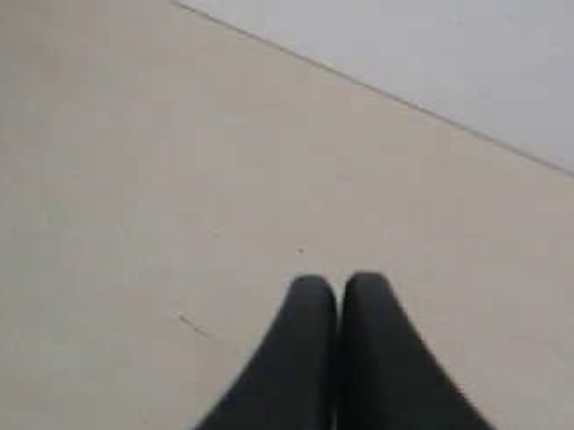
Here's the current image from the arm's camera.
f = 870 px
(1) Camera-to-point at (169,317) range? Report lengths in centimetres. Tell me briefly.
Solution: The camera is 54.8 centimeters from the point at (169,317).
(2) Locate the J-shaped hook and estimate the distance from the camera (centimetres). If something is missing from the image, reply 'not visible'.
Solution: not visible
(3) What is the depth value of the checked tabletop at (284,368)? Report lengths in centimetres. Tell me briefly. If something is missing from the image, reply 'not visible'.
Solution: not visible
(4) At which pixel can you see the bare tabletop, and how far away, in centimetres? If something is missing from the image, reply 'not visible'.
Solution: (52,250), 54.5 centimeters
